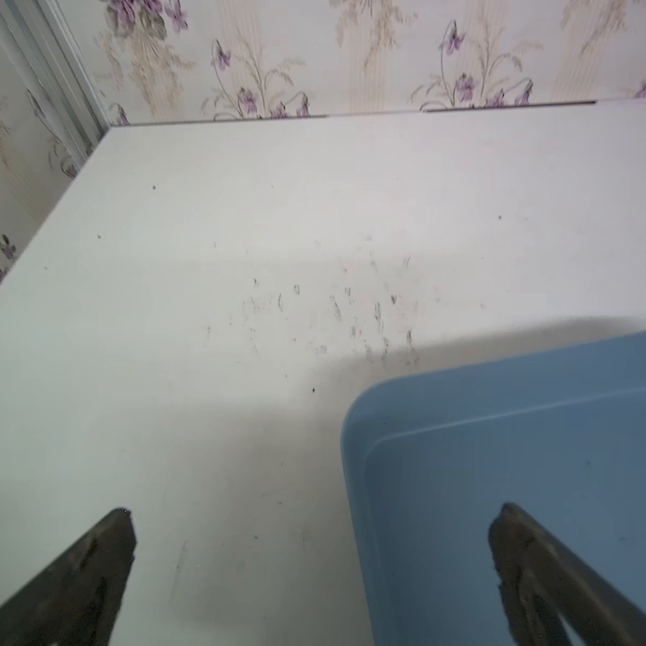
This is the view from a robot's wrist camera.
Tell me the sideways offset of the blue-grey tray at column 589, row 447 relative to the end effector. [cm] Round it. Leave out the unit. Use signs: + is right.
13

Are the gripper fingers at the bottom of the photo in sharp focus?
No, the gripper fingers look blurry.

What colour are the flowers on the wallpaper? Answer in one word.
Purple

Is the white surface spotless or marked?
It is marked with dark scuffs and specks.

